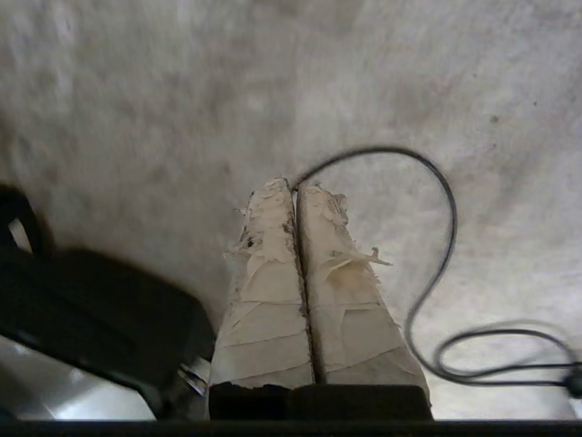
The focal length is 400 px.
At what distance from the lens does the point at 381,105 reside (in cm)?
43.3

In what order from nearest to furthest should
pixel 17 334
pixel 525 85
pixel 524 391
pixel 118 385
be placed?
pixel 17 334 < pixel 118 385 < pixel 525 85 < pixel 524 391

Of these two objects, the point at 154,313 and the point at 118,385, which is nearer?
the point at 118,385

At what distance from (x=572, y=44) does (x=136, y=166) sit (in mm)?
474

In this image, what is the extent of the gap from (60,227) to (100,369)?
10.52 inches

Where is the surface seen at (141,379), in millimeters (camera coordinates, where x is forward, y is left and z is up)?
(302, 117, -126)

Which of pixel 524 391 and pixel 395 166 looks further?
pixel 524 391

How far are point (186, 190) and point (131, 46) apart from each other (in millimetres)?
164

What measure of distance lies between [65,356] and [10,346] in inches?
1.38

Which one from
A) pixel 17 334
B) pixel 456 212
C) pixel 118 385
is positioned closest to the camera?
pixel 17 334

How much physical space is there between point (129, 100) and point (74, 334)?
25.2cm

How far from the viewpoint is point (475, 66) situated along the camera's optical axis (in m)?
0.421

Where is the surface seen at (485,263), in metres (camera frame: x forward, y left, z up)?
(0.531, -0.247, -0.057)

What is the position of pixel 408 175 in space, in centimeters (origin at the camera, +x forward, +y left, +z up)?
(46.9, -13.3, 4.9)

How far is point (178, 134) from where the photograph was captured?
0.435 meters

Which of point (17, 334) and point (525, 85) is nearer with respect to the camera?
point (17, 334)

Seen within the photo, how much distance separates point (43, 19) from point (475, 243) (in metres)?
0.547

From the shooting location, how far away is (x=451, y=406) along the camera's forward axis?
2.148 ft

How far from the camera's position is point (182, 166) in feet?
1.479

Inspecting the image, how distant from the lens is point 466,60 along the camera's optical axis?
16.47 inches

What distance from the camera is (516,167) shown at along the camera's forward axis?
1.554ft

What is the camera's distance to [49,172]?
0.446 meters

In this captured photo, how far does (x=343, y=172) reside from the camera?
464 millimetres
